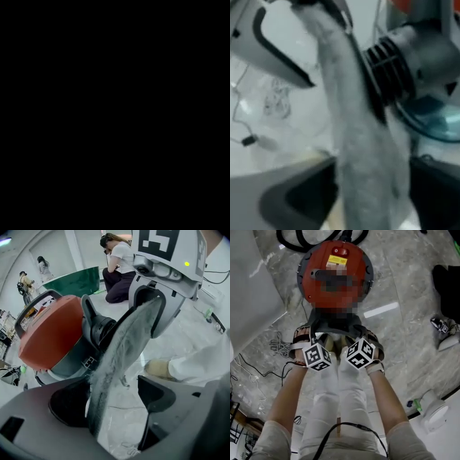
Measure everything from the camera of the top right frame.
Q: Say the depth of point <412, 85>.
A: 0.087 m.
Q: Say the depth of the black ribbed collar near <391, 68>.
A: 0.089 m.
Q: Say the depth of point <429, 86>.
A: 0.087 m.
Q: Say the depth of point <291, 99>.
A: 0.656 m.
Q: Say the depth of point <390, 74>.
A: 0.092 m.
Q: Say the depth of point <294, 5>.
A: 0.117 m.
